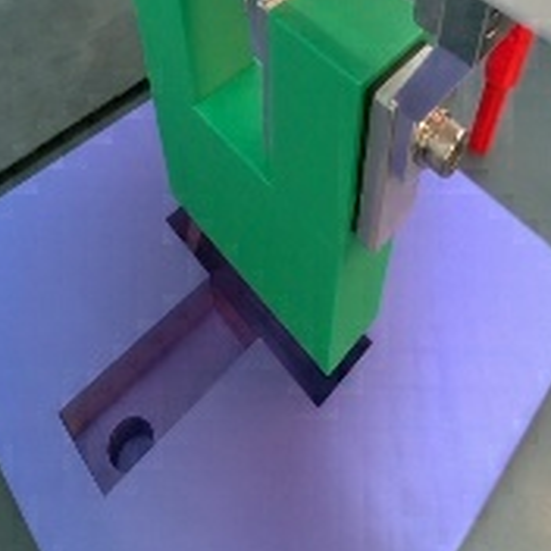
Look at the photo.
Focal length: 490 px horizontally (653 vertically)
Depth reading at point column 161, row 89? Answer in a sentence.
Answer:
It's about 18.9 cm away.
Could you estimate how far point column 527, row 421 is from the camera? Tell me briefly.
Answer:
Depth: 19.3 cm.
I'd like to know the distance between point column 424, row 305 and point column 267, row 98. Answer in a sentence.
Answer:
My estimate is 11.6 cm.
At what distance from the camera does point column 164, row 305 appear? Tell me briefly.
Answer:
Close to 21.9 cm.
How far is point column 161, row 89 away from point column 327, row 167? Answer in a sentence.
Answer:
It comes to 8.7 cm.
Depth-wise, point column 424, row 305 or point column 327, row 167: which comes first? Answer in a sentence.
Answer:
It looks like point column 327, row 167 is nearer.
